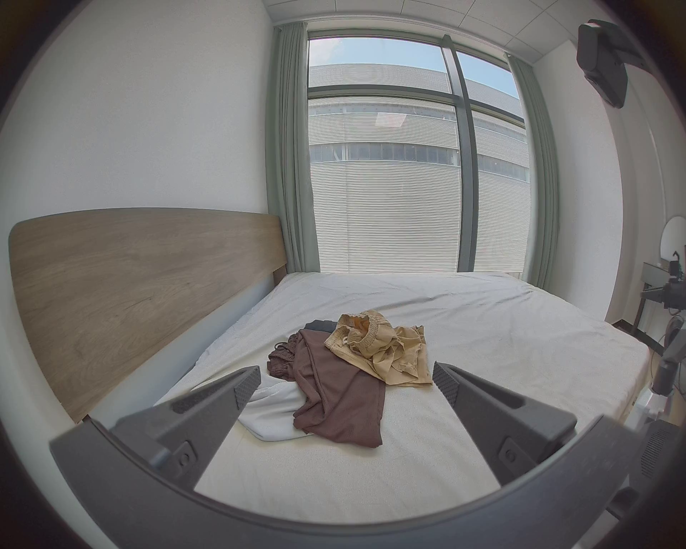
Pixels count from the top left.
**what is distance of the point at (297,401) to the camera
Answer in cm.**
33.5 cm

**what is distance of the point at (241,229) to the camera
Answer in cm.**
86.9 cm

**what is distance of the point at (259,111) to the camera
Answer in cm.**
103.6 cm

